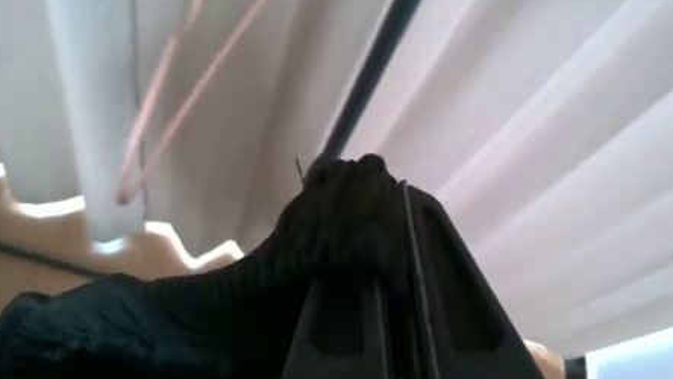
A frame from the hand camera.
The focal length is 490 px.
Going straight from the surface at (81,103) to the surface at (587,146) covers 81.3 centimeters.
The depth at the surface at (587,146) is 75.9 centimeters.
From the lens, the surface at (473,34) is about 68.1 centimeters away.
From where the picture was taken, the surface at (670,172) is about 76.5 centimeters away.
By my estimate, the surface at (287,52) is 78.7 centimeters from the camera.
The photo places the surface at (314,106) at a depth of 82.1 centimeters.
